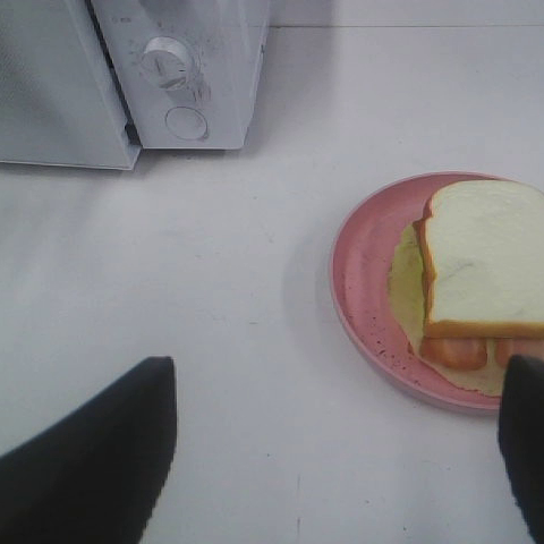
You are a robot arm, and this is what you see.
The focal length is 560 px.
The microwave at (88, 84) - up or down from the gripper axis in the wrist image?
up
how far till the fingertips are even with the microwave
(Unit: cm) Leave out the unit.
39.1
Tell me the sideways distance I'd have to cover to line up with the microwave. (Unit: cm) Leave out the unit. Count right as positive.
-19.9
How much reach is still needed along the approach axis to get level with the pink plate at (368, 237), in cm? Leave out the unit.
33.3
